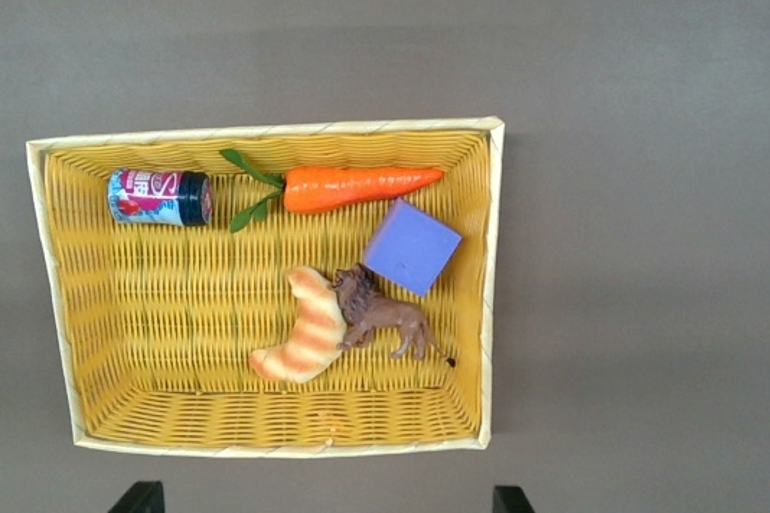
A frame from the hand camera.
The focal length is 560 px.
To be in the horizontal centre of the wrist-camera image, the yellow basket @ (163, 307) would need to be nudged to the right.
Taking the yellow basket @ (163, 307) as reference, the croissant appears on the right side in the photo.
